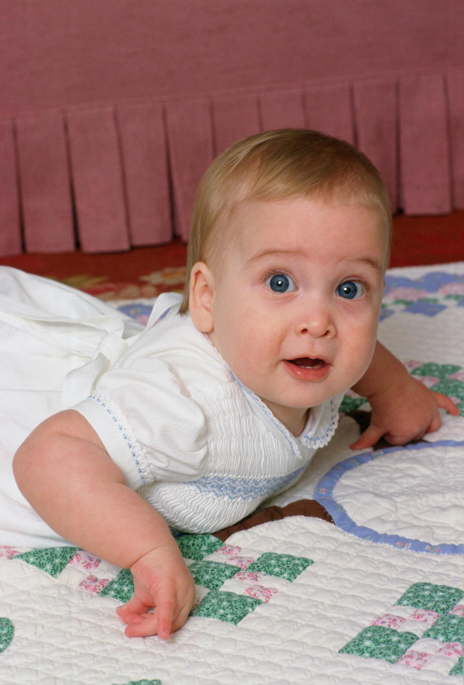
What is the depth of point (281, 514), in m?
1.154
